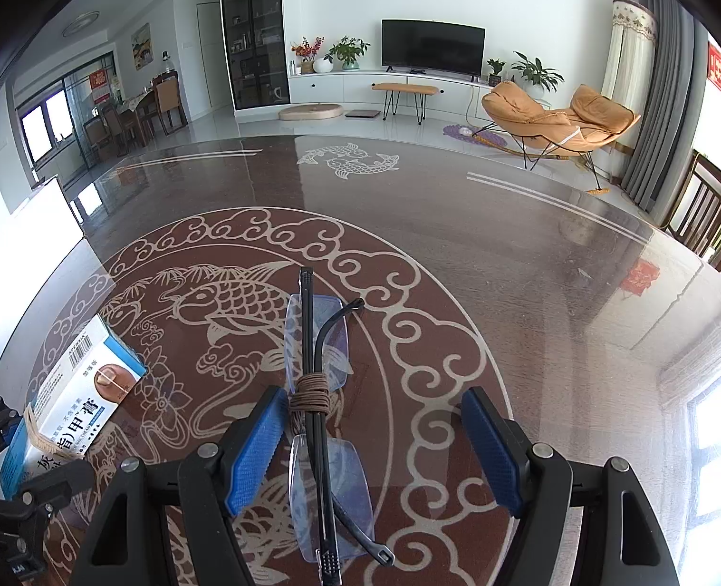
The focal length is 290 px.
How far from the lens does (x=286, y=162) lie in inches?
12.04

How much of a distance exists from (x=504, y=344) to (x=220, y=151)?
43.8cm

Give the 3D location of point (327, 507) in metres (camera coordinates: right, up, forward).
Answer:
(-0.013, -0.076, 0.084)

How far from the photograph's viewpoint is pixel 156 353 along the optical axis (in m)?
0.144

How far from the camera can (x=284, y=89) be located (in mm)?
2447

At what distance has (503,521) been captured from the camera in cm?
8.3

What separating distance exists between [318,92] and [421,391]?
299.6 centimetres

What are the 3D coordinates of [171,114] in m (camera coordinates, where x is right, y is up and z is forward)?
(-2.674, 2.580, 2.930)

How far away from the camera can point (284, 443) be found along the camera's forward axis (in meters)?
0.111

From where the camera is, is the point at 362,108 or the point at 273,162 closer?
the point at 273,162

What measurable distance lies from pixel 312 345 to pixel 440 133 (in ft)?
7.147

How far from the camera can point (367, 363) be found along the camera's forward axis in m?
0.138

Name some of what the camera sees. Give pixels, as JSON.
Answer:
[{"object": "folded glasses", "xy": [320, 417]}, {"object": "box", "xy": [78, 398]}]

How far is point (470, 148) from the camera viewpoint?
5.380 feet

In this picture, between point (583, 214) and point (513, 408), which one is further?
point (583, 214)

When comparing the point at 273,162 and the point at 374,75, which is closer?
the point at 273,162

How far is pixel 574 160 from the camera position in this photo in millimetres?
1662

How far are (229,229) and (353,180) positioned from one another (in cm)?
12.3
